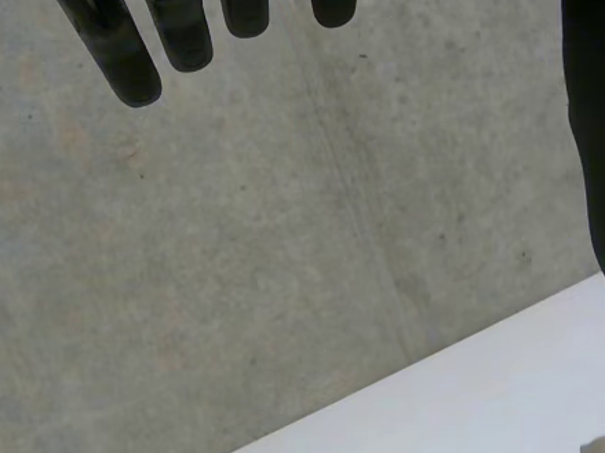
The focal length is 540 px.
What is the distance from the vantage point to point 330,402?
2.443 ft

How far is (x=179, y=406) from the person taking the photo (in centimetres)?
71.0

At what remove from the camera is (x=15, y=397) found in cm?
67.4

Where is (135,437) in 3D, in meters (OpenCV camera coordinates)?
(-0.210, 0.267, 0.703)

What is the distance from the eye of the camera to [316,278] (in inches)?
28.66

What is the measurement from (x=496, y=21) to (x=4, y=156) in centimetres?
66.1

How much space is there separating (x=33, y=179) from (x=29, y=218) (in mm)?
46

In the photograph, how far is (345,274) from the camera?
73.5cm

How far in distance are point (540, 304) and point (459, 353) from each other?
152 millimetres

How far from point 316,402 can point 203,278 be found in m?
0.23

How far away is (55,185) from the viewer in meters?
0.66

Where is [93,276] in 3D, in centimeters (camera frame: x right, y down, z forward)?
(-25.3, 6.0, 67.9)

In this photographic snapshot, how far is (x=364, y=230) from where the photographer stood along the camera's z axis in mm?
735

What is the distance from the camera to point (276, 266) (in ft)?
2.35

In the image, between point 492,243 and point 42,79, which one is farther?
point 492,243

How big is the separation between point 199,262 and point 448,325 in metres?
0.36

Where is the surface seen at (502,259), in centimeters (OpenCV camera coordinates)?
(29.4, 4.9, 77.6)

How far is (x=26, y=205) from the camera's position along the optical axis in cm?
66.0

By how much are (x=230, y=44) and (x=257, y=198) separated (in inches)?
7.73

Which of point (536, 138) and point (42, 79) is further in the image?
point (536, 138)
